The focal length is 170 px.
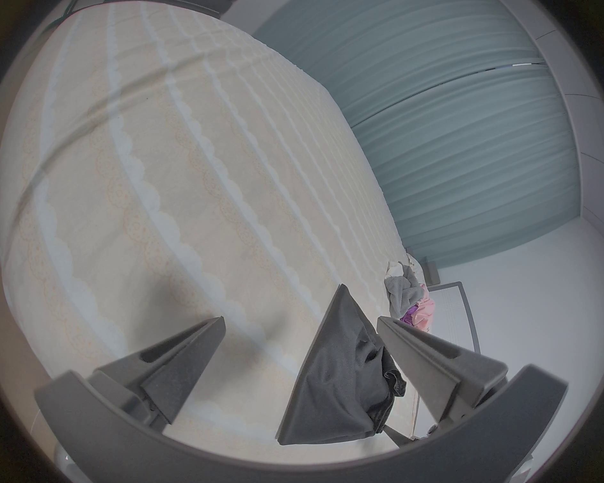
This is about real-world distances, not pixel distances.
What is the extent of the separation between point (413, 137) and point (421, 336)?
161.5cm

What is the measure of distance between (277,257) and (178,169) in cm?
13.2

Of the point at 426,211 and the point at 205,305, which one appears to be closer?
the point at 205,305

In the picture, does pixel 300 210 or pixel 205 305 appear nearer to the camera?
pixel 205 305

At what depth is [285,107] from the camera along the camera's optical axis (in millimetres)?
308

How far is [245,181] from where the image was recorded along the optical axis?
176 mm

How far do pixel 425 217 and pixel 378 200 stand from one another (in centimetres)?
91.0

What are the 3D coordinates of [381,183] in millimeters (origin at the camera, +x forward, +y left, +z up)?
(1400, -733, 534)

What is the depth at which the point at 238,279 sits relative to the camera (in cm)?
14.0

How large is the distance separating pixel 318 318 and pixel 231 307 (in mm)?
123

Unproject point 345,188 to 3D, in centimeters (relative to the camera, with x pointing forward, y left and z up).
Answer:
(43.1, -11.7, 14.5)

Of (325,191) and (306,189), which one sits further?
(325,191)

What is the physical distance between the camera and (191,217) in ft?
0.395

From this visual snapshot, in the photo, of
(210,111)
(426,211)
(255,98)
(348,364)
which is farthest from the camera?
(426,211)

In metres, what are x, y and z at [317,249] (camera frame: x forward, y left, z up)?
(0.248, -0.024, -0.012)

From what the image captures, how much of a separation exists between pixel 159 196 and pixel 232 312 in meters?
0.111

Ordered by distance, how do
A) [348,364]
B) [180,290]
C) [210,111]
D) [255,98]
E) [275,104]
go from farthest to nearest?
[275,104] > [255,98] > [348,364] > [210,111] > [180,290]

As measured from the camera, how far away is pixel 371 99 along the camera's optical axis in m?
1.051

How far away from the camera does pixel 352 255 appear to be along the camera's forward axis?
343 mm

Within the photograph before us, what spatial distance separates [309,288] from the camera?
210 millimetres

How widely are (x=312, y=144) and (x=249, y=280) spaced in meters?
0.338

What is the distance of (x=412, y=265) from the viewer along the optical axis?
1.215m

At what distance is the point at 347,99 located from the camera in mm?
1129
